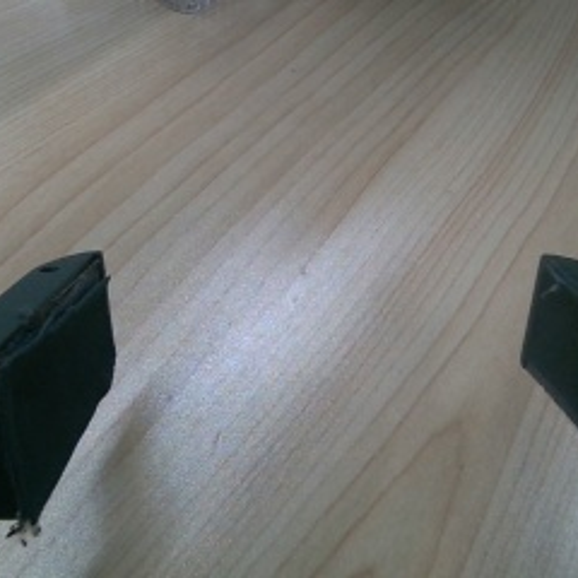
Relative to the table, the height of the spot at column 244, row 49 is 0.000 m.
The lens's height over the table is 0.119 m.
